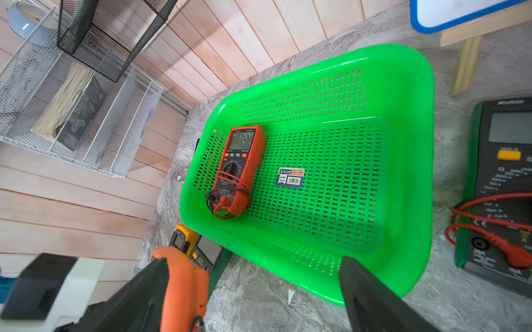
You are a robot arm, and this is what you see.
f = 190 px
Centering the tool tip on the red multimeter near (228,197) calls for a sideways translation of 0.05 meters to the left.
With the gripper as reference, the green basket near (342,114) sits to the right.
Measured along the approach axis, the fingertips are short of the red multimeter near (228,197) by 0.22 meters.
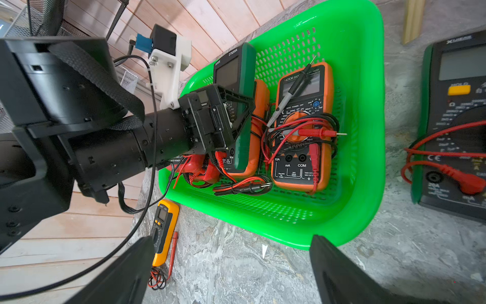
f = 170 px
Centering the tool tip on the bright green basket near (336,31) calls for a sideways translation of 0.13 meters to the right.
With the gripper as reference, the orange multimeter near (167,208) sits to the left.
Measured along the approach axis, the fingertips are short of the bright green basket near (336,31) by 0.19 meters.
